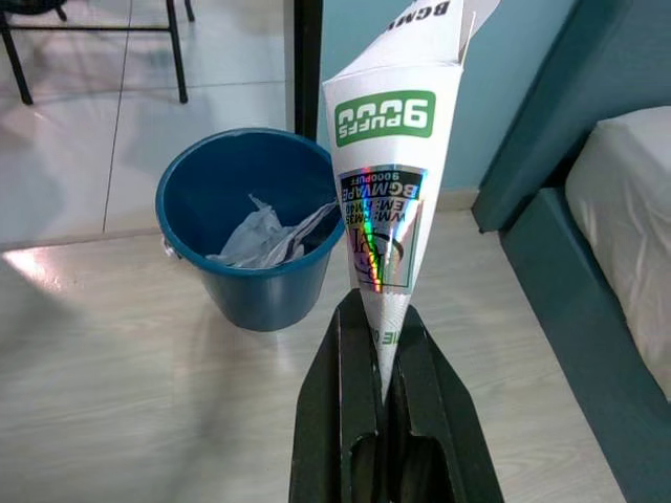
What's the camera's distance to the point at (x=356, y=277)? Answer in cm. Approximately 7.8 centimeters.
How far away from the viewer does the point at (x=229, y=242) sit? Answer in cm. Looks like 84.5 centimeters.
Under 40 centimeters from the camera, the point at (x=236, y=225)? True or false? False.
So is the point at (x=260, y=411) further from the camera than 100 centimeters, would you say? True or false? False.
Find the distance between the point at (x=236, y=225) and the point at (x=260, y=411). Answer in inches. Somewhere around 14.0 inches.
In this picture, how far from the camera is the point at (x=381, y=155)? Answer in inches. The depth is 2.8 inches.
